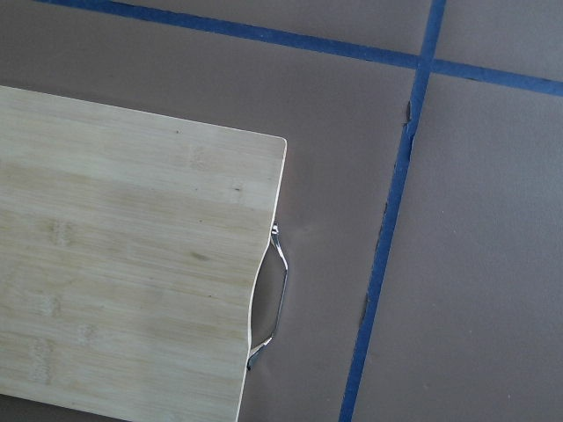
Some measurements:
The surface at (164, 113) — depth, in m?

0.315 m or so.

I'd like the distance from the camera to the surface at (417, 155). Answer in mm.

Approximately 310 mm.

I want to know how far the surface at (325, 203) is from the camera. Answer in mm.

Close to 316 mm.

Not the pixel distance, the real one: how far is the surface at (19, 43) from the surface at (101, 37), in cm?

Roughly 6.5 cm.

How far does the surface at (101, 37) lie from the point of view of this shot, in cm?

Its depth is about 31.2 cm.

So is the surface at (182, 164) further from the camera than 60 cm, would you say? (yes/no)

No

